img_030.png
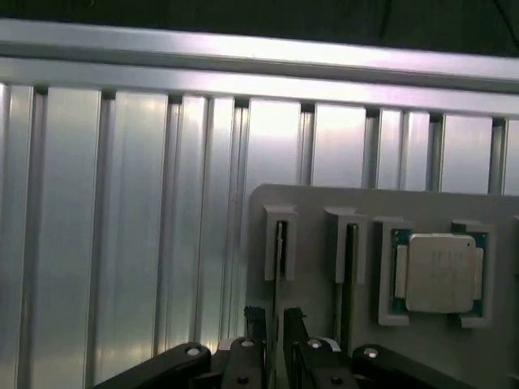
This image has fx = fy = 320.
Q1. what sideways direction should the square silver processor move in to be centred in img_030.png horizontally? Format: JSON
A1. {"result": "left"}

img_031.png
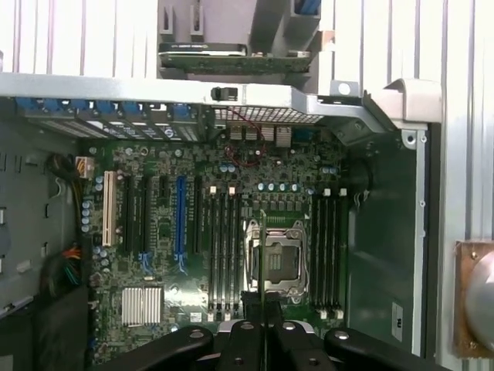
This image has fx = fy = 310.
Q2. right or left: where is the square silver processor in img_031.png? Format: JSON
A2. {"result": "left"}

